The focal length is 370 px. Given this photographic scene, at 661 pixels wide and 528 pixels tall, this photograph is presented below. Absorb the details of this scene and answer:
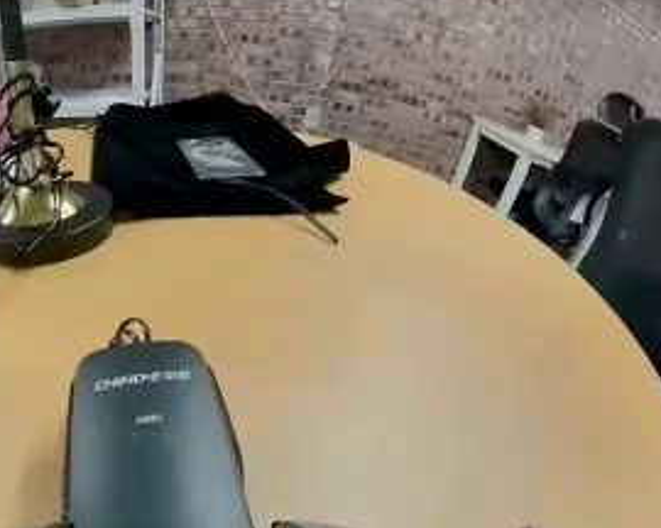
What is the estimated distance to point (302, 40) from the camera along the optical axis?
2.015m

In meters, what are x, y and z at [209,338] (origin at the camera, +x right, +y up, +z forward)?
(-0.070, -0.044, 0.211)

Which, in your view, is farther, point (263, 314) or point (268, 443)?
point (263, 314)

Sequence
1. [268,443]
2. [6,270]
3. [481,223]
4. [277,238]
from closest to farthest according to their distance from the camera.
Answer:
[268,443]
[6,270]
[277,238]
[481,223]

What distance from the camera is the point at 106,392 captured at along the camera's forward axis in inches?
3.36

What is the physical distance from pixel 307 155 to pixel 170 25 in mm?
1862

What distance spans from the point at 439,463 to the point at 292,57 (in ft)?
7.353

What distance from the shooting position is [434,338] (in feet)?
0.940

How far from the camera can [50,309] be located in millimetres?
187

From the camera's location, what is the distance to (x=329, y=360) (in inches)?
9.02

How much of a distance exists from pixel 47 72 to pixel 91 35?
1.106ft

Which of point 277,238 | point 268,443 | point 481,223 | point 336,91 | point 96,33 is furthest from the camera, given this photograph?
point 336,91

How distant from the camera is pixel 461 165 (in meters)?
2.590

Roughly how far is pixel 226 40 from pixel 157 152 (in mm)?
1844

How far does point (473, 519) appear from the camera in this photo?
170 millimetres

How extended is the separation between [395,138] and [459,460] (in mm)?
2399

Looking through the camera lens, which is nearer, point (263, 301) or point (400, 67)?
point (263, 301)

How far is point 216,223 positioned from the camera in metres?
0.340

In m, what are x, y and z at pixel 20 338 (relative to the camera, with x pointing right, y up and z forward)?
(-0.176, -0.037, 0.160)

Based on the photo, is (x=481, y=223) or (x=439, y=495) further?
(x=481, y=223)

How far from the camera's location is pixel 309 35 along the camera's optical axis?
201.3 centimetres

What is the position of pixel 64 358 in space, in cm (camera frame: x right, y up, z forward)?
(-14.2, -4.8, 16.1)

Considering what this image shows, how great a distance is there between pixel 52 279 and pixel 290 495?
8.42 inches
